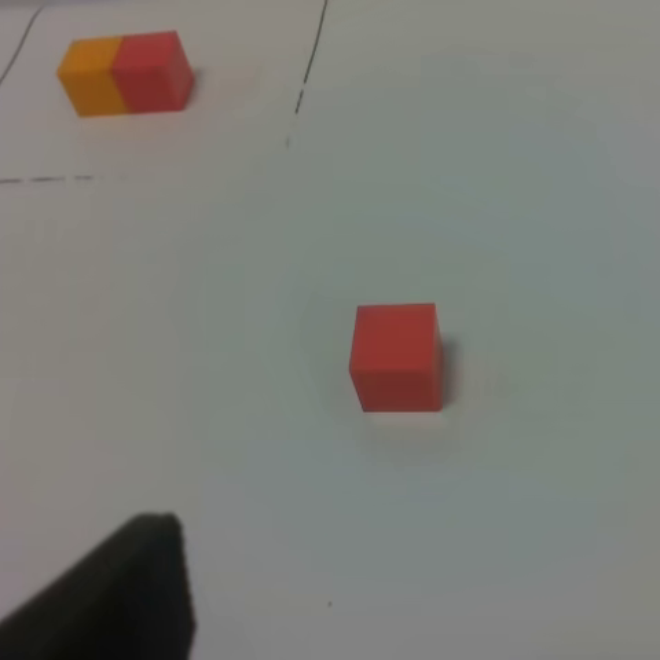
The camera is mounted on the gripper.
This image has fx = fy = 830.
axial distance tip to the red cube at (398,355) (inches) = 10
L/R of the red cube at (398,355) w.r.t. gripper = left
